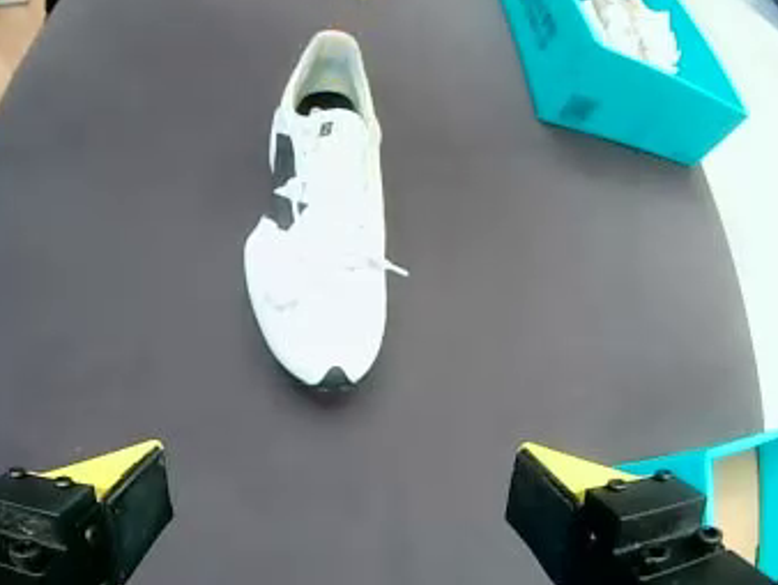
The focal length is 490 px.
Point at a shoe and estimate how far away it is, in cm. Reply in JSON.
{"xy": [316, 263], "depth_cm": 34.5}
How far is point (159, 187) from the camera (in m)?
0.421
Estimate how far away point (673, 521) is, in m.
0.061
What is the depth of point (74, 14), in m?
0.495
